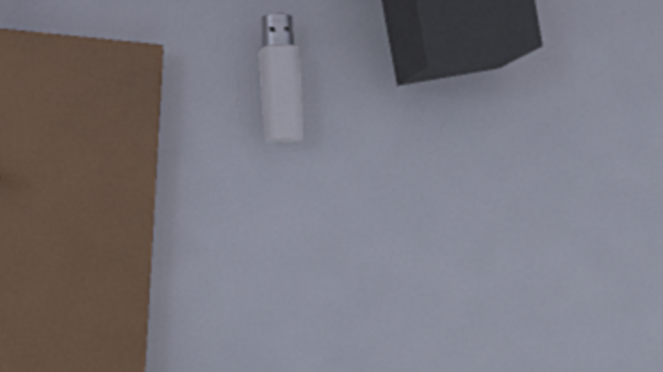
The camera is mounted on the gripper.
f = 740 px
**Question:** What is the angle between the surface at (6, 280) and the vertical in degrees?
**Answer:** approximately 90 degrees

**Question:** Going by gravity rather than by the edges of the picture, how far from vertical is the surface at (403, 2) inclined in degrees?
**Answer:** approximately 0 degrees

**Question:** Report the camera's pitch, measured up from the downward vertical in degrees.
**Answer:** approximately 13 degrees

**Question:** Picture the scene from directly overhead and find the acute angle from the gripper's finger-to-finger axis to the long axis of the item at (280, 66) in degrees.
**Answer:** approximately 88 degrees

